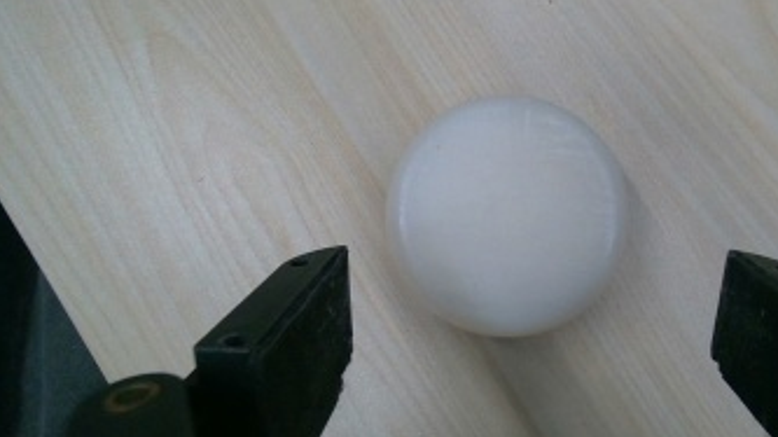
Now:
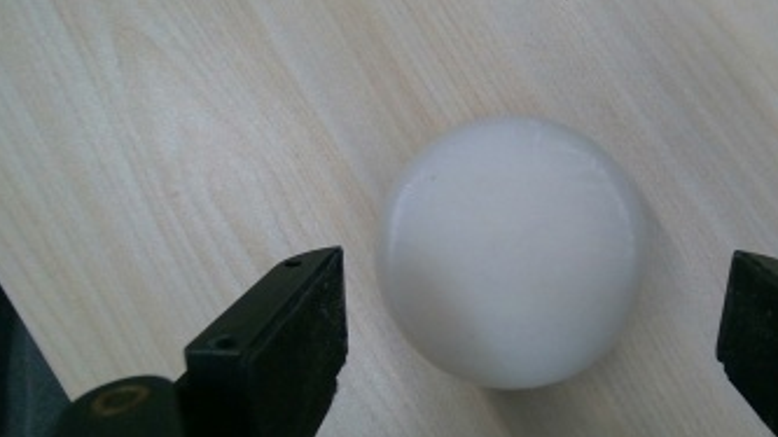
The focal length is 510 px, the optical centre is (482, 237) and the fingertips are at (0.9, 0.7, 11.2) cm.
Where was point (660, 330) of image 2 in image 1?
[643, 294]
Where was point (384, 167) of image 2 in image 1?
[390, 150]
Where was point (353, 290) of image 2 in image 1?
[364, 270]
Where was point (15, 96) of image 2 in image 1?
[57, 95]
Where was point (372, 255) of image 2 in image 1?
[381, 230]
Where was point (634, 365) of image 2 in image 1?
[620, 324]
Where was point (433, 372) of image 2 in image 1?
[435, 330]
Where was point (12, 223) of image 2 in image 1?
[51, 207]
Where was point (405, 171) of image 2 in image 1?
[412, 143]
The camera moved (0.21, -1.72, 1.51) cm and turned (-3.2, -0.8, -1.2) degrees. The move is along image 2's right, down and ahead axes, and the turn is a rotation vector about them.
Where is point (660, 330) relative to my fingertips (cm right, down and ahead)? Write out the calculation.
In image 1: (643, 294)
Lens distortion: small
With the camera's turn undone = (643, 294) rotated by (3.2, 0.8, 1.2) degrees = (649, 269)
Disparity in y = 269 - 330 = -61 px
Pixels from centre = 269 - 237 = 32 px
Depth = (focal length * move down - pixels from centre * move ahead) / disparity = (510 * (-1.72) - 32 * 1.51) / (-61) = (-877.2 - 48.32) / (-61) = -925.52 / (-61) = 15.2 cm
Right of the camera = (x - centre x) * depth / focal length = (660 - 482) * 15.2 / 510 = 5.3 cm
Down from the camera = (y - centre y) * depth / focal length = (330 - 237) * 15.2 / 510 = 2.8 cm
From the fingertips = (right, down, depth) - fingertips = (5.3, 2.8, 15.2) - (0.9, 0.7, 11.2) = (4.4, 2.1, 4.0) cm
Would the fingertips close on that exact spot? no
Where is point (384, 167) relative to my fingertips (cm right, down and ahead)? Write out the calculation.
In image 1: (390, 150)
Lens distortion: small
With the camera's turn undone = (390, 150) rotated by (3.2, 0.8, 1.2) degrees = (398, 119)
Disparity in y = 119 - 167 = -48 px
Pixels from centre = 119 - 237 = -118 px
Depth = (focal length * move down - pixels from centre * move ahead) / disparity = (510 * (-1.72) - (-118) * 1.51) / (-48) = (-877.2 - (-178.18)) / (-48) = -699.02 / (-48) = 14.6 cm
Right of the camera = (x - centre x) * depth / focal length = (384 - 482) * 14.6 / 510 = -2.8 cm
Down from the camera = (y - centre y) * depth / focal length = (167 - 237) * 14.6 / 510 = -2.0 cm
From the fingertips = (right, down, depth) - fingertips = (-2.8, -2.0, 14.6) - (0.9, 0.7, 11.2) = (-3.7, -2.7, 3.4) cm
Would the fingertips close on that exact spot? no
